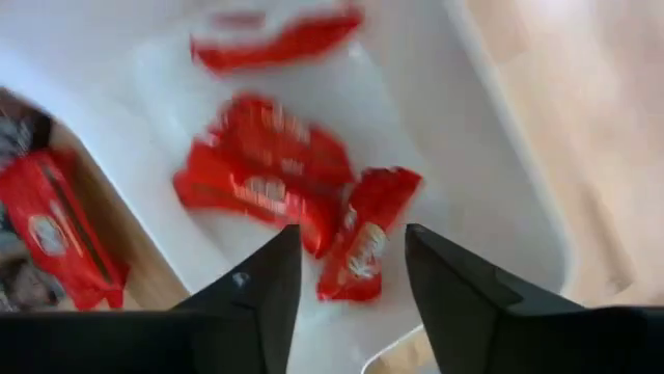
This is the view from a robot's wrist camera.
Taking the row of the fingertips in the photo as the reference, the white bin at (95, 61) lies above it.
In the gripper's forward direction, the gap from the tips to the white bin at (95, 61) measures 8.3 centimetres.
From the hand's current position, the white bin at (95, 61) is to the left.
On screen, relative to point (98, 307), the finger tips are higher.
